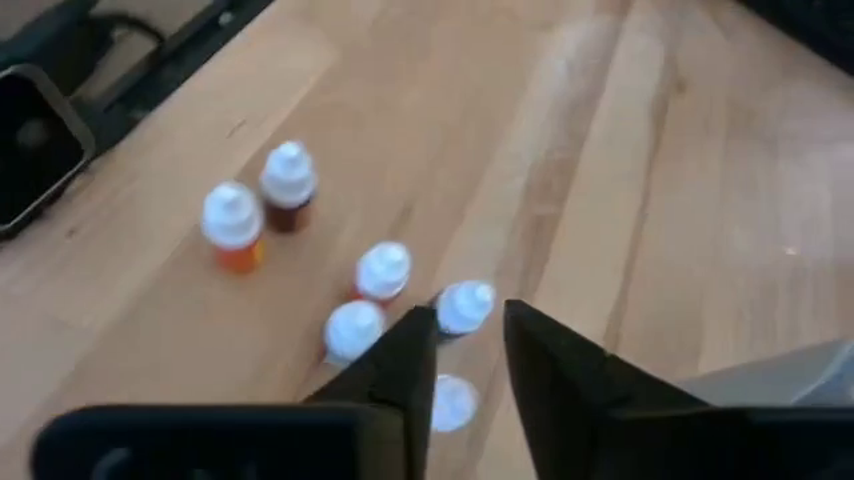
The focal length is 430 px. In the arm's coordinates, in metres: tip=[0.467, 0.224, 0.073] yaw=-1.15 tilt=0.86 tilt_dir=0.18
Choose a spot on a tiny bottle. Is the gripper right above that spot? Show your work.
Tiny bottle: pixel (356, 319)
Where the gripper would land: (405, 367)
Gap right in the picture ≈ -0.026 m
Gap up in the picture ≈ 0.004 m
Picture right, in the arm's axes = (cos(yaw), sin(yaw)) = (cos(-1.15), sin(-1.15)) = (0.408, -0.913)
Picture up, in the arm's axes = (-sin(yaw), cos(yaw)) = (0.913, 0.408)
Move = gap right × picture right + gap up × picture up = -0.026 × (0.408, -0.913) + 0.004 × (0.913, 0.408) = (-0.007, 0.025) m
Target = tip + move = (0.467, 0.224) + (-0.007, 0.025) = (0.460, 0.249) m
Distance to move = √((-0.007)² + 0.025²) = 0.026 m
Lined up (within 0.02 m)? 0.026 ≥ 0.02, so no
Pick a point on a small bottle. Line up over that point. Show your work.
Small bottle: pixel (232, 218)
Where the gripper would land: (405, 367)
Gap right in the picture ≈ -0.066 m
Gap up in the picture ≈ 0.033 m
Picture right, in the arm's axes = (cos(yaw), sin(yaw)) = (cos(-1.15), sin(-1.15)) = (0.408, -0.913)
Picture up, in the arm's axes = (-sin(yaw), cos(yaw)) = (0.913, 0.408)
Move = gap right × picture right + gap up × picture up = -0.066 × (0.408, -0.913) + 0.033 × (0.913, 0.408) = (0.003, 0.074) m
Target = tip + move = (0.467, 0.224) + (0.003, 0.074) = (0.470, 0.298) m
Distance to move = √(0.003² + 0.074²) = 0.074 m
Lined up already (within 0.02 m)? 0.074 ≥ 0.02, so no
